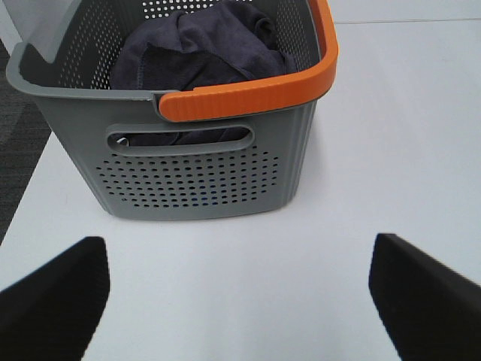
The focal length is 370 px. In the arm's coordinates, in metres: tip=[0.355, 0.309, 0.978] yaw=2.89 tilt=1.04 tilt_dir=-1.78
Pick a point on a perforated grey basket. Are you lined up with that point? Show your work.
Perforated grey basket: pixel (246, 176)
Going straight down, the gripper lands: below the picture
Offset right in the picture ~ 0.001 m
Offset up in the picture ~ 0.162 m
Picture right, in the arm's axes = (cos(yaw), sin(yaw)) = (cos(2.89), sin(2.89)) = (-0.969, 0.249)
Picture up, in the arm's axes = (-sin(yaw), cos(yaw)) = (-0.249, -0.969)
Move = offset right * picture right + offset up * picture up = 0.001 * (-0.969, 0.249) + 0.162 * (-0.249, -0.969) = (-0.041, -0.157) m
Target = tip + move = (0.355, 0.309) + (-0.041, -0.157) = (0.314, 0.152) m
Distance to move = sqrt((-0.041)**2 + (-0.157)**2) = 0.162 m
Lined up (within 0.02 m)? 0.162 >= 0.02, so no
